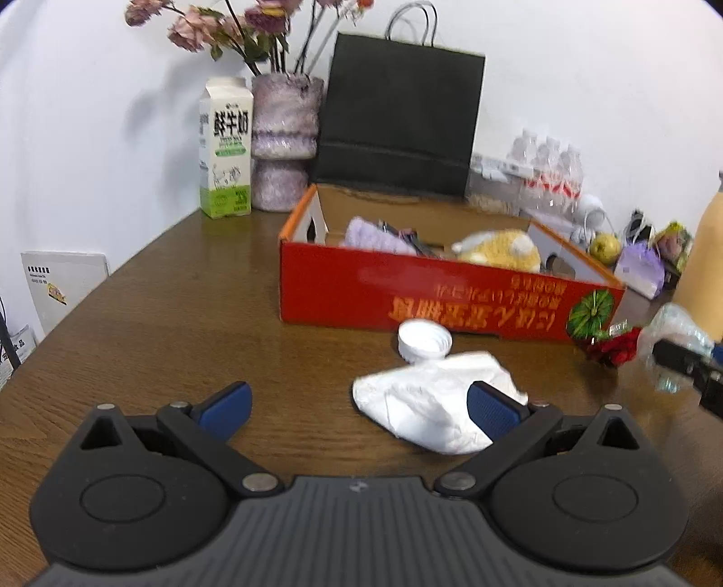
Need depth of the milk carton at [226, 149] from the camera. 0.453 m.
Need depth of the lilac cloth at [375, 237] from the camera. 0.315 m.
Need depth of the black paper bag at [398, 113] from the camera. 0.480 m.
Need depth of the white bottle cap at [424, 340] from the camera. 0.240 m.
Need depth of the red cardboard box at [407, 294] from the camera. 0.253 m.
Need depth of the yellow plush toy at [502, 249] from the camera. 0.272 m.
